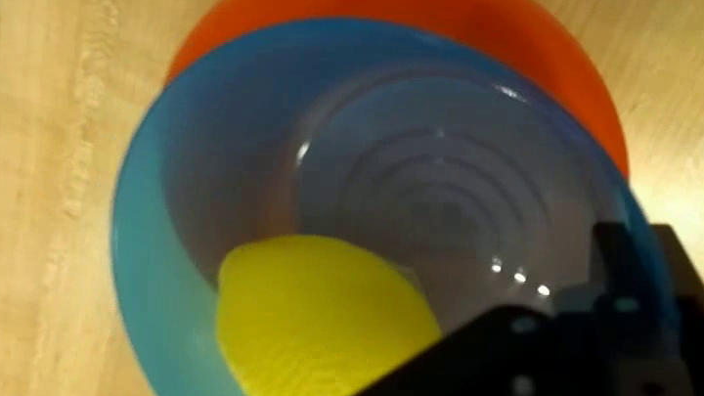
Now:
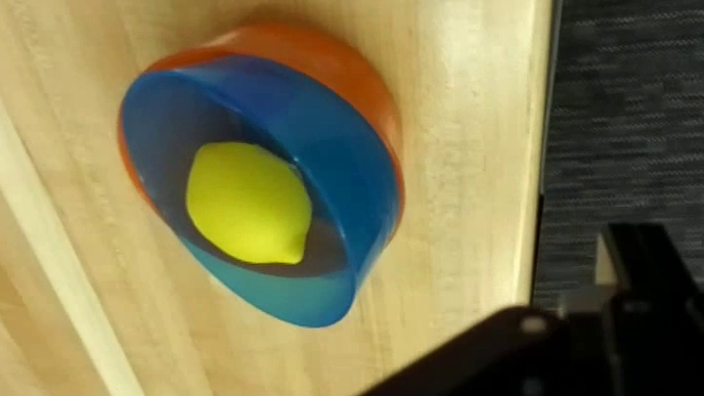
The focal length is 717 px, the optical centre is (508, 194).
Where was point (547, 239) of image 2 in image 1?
hidden
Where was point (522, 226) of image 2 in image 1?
hidden
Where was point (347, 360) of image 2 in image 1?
out of view
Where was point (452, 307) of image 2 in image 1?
out of view
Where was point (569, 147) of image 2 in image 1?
hidden
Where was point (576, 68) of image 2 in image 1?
hidden
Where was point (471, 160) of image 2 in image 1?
hidden
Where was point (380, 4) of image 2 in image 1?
out of view
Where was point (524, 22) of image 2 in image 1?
out of view
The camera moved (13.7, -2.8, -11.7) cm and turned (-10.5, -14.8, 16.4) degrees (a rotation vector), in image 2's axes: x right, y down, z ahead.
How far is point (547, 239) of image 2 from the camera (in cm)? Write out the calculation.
Same point in image 1: hidden, so can't triangulate
Depth ≈ 178.2 cm
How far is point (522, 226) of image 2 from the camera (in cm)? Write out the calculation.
Same point in image 1: hidden, so can't triangulate
Depth ≈ 35.2 cm
